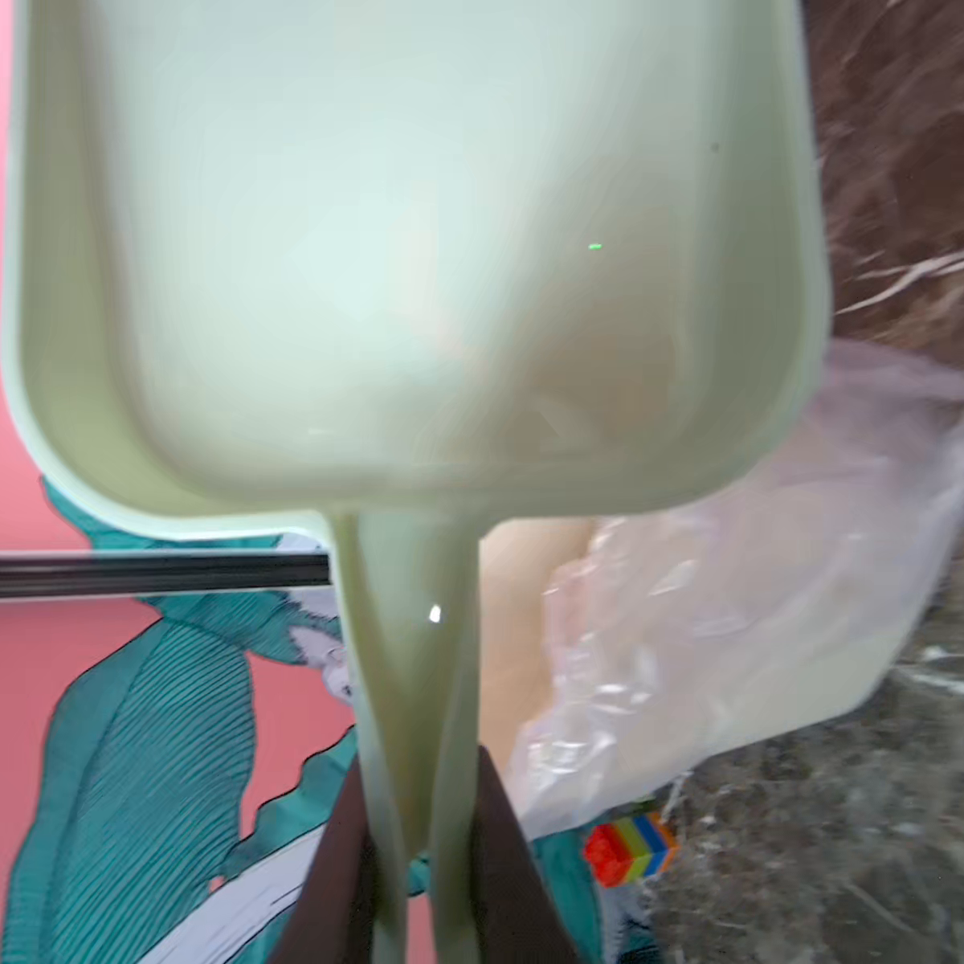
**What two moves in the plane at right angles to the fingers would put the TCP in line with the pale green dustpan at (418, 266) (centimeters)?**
You'd go 0 cm to the right and 7 cm up.

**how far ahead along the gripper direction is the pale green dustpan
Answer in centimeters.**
5 cm forward.

